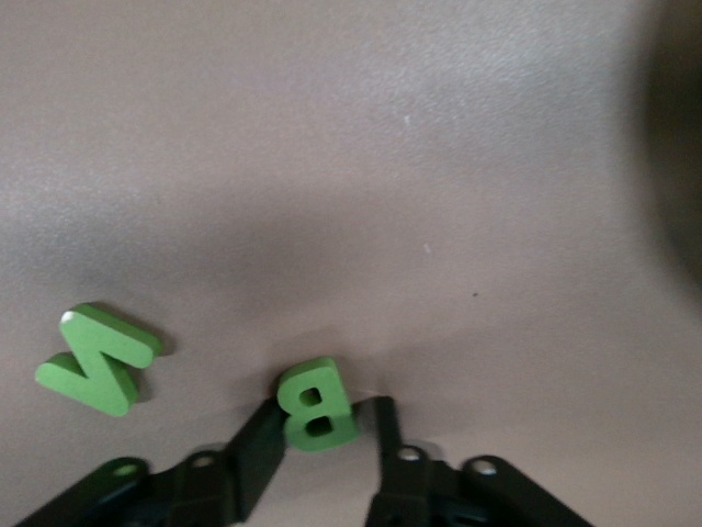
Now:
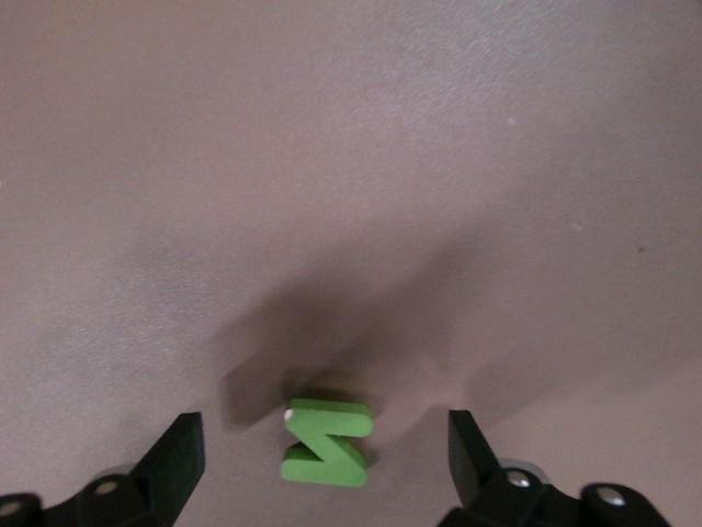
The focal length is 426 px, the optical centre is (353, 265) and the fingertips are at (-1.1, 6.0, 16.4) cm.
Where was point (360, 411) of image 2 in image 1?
[146, 341]
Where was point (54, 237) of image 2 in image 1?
out of view
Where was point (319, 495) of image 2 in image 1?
[72, 412]
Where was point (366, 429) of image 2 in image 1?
[145, 362]
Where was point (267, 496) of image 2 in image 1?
[16, 396]
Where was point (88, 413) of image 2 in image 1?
out of view
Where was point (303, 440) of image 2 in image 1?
[73, 349]
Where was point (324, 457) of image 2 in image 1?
[89, 374]
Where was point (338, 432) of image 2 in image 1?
[114, 353]
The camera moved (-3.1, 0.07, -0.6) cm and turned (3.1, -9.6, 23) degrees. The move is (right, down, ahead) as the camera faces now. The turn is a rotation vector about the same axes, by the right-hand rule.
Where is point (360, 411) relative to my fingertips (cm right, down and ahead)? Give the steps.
Match in image 1: (146, 341)
Lens distortion: small
With the camera's turn undone = (146, 341) rotated by (-3.1, 9.6, -23) degrees = (272, 418)
Disparity in x = 272 - 360 = -88 px
Pixels from centre = 272 - 353 = -81 px
Depth = (focal length × move right - pixels from centre × move ahead) / disparity = (426 × (-3.1) - (-81) × (-0.6)) / (-88) = (-1320.6 - 48.6) / (-88) = -1369.2 / (-88) = 15.6 cm
Right of the camera = (x - centre x) × depth / focal length = (360 - 353) × 15.6 / 426 = 0.3 cm
Down from the camera = (y - centre y) × depth / focal length = (411 - 265) × 15.6 / 426 = 5.3 cm
Offset = (right, down, depth) - fingertips = (0.3, 5.3, 15.6) - (-1.1, 6.0, 16.4) = (1.4, -0.7, -0.8) cm
If I closed now, would that point be between the fingertips? yes
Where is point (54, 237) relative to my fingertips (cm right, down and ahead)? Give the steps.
Match in image 1: out of view, so can't triangulate
Depth by eye ≈ 15.3 cm
Right of the camera ≈ -10.9 cm
Down from the camera ≈ -1.0 cm
Offset = (right, down, depth) - fingertips = (-10.9, -1.0, 15.3) - (-1.1, 6.0, 16.4) = (-9.8, -7.0, -1.1) cm
If I closed now, would that point be between the fingertips? no
